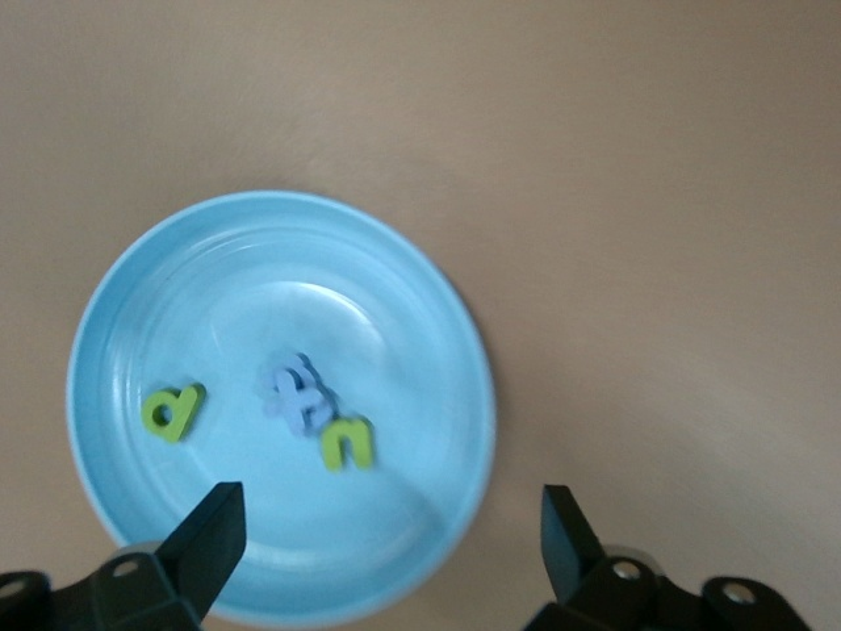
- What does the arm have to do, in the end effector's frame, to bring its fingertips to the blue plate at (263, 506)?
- Left: 7.1 centimeters; down: 3.9 centimeters; forward: 8.7 centimeters.
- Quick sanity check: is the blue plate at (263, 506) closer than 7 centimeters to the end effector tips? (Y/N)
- N.
